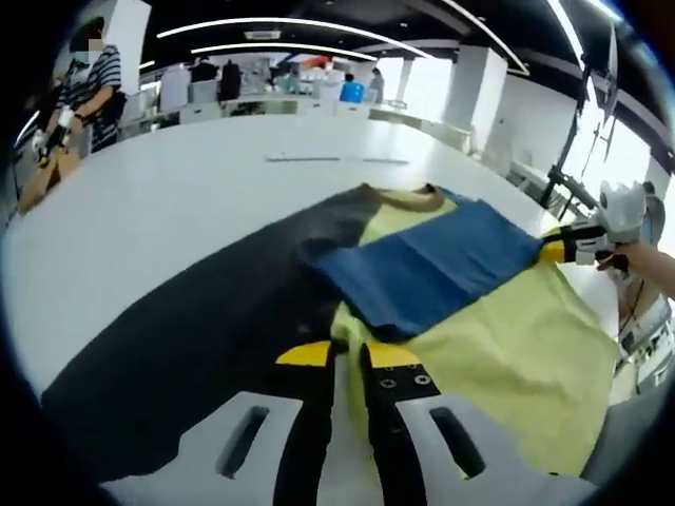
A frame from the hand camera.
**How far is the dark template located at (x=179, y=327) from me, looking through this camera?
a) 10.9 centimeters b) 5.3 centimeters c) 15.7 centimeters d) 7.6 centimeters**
a

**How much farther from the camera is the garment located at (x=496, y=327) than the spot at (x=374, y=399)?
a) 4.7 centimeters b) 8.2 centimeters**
b

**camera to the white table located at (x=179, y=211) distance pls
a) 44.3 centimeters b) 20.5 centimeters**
b

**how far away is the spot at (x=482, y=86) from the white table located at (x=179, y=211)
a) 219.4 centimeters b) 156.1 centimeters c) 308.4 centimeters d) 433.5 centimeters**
d

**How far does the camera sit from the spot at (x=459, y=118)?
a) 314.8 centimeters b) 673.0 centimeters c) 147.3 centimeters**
a

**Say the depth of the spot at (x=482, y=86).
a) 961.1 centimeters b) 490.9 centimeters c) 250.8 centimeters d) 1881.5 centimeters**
c

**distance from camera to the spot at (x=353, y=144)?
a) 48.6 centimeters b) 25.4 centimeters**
a

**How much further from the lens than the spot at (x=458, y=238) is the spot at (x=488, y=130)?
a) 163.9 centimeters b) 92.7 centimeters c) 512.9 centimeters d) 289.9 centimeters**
d

